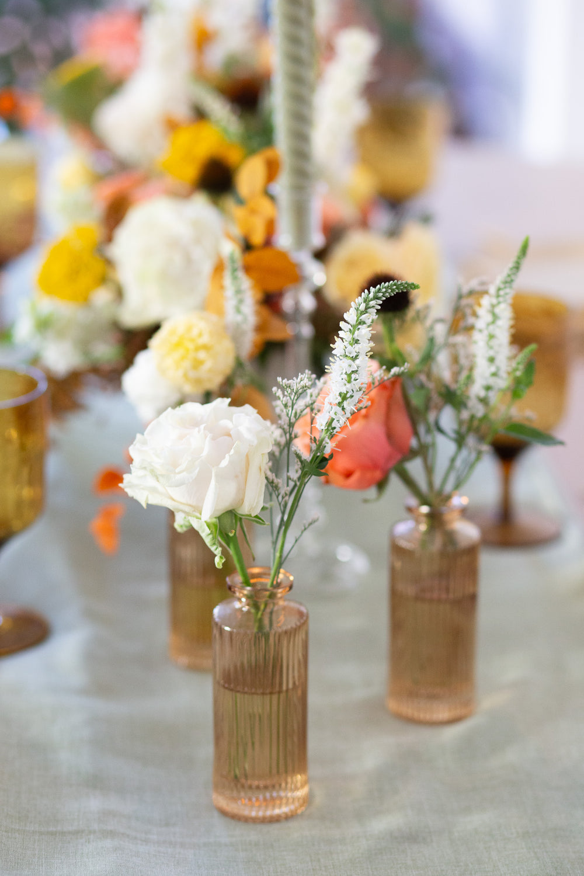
Q: Length of the straight line joining the amber glass goblet near (536, 413) and the ribbed amber glass bud vase near (260, 701)?
(A) 7.6 inches (B) 13.3 inches
A: (B) 13.3 inches
Q: From point (531, 721), how far is the white flower in background near (493, 340)?
(A) 7.6 inches (B) 4.8 inches
A: (A) 7.6 inches
Q: How far away does point (531, 721) sit from the point where this was shot?
(A) 31.4 inches (B) 55.8 inches
A: (A) 31.4 inches
